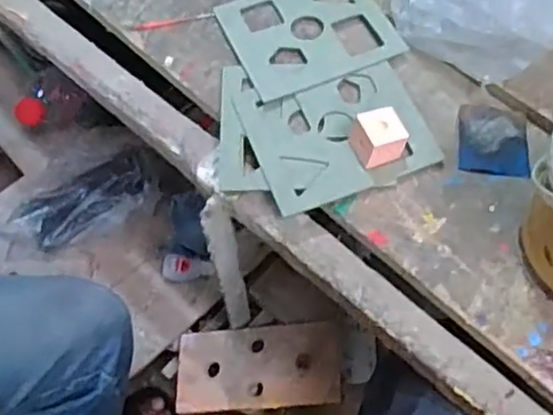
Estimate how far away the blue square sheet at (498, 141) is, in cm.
52.8
